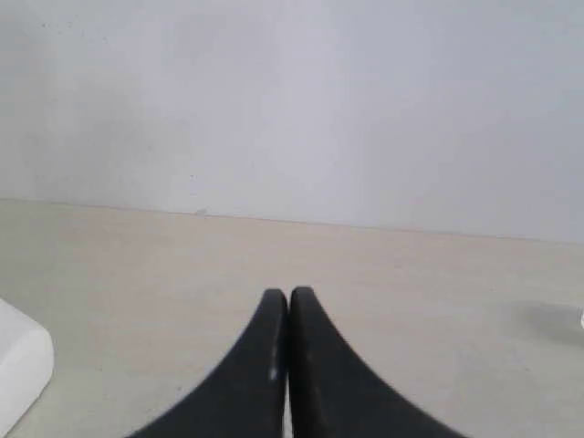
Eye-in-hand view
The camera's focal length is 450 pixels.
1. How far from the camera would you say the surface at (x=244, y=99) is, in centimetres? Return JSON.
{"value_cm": 66.1}
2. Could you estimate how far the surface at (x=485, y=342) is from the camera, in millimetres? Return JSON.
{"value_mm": 476}
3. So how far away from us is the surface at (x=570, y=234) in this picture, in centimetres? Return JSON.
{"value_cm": 69.7}
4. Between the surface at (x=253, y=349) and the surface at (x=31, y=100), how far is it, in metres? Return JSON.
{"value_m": 0.745}
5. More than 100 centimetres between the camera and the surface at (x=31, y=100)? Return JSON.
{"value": false}
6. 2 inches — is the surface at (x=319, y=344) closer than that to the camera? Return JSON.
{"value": false}
